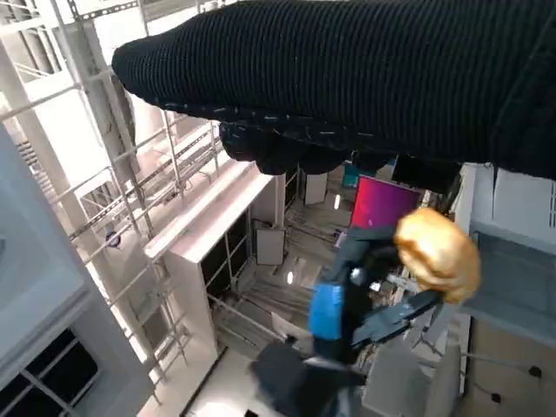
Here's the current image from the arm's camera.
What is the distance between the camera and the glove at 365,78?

approximately 2.8 inches

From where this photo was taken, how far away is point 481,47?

approximately 2.4 inches

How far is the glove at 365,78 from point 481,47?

approximately 0.8 inches

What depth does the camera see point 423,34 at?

approximately 2.6 inches

